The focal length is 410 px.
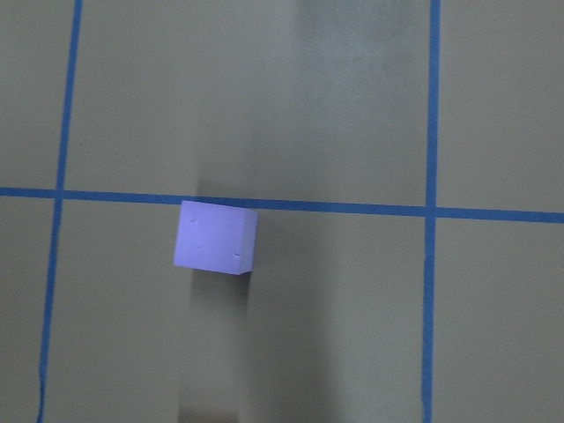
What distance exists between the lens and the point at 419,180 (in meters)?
0.409

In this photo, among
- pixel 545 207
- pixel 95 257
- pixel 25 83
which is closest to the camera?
pixel 545 207

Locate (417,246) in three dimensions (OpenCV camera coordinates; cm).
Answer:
(13.4, 3.6, 40.4)

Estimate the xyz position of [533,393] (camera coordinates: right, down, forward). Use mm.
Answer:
(235, 172, 379)

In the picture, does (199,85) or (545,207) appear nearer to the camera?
(545,207)

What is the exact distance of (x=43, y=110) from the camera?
1.539ft

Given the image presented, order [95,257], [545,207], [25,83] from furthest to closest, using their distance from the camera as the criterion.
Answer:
[25,83] → [95,257] → [545,207]

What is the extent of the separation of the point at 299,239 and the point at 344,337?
107 millimetres

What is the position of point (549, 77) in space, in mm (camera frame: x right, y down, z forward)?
(265, -131, 401)

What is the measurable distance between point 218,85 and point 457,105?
0.822 ft

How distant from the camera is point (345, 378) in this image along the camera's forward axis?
0.401m

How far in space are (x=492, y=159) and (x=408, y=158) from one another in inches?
3.16

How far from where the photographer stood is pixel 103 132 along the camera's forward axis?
45.7cm

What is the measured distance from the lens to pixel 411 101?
1.365 ft

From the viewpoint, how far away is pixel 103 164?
1.490 feet

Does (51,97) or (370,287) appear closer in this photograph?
(370,287)

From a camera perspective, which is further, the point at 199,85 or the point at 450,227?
the point at 199,85

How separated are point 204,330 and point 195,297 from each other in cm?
3.6

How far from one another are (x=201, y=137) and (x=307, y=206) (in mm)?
138

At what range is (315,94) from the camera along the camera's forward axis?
1.410ft

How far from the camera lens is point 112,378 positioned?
1.416 feet

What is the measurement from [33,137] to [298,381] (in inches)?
15.79

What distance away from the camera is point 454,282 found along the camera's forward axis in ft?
1.300
